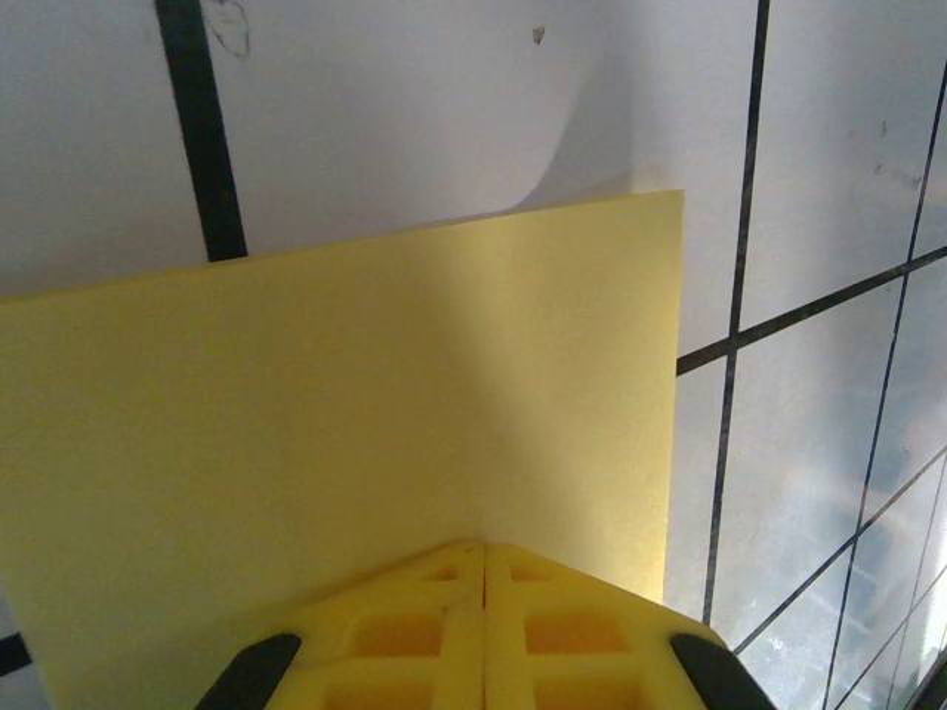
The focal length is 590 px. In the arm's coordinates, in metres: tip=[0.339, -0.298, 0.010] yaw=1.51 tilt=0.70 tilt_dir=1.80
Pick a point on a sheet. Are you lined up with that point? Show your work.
Sheet: pixel (370, 385)
Spot straight below the gripper: (479, 571)
Offset right in the image ≈ -0.018 m
Offset up in the image ≈ 0.036 m
Image right, in the arm's axes = (cos(yaw), sin(yaw)) = (cos(1.51), sin(1.51)) = (0.061, 0.998)
Image up, in the arm's axes = (-sin(yaw), cos(yaw)) = (-0.998, 0.061)
Move = offset right × image right + offset up × image up = -0.018 × (0.061, 0.998) + 0.036 × (-0.998, 0.061) = (-0.037, -0.016) m
New position = tip + move = (0.339, -0.298) + (-0.037, -0.016) = (0.302, -0.314) m
Length of the move = √((-0.037)² + (-0.016)²) = 0.040 m
Lined up (within 0.02 m)? 0.040 ≥ 0.02, so no
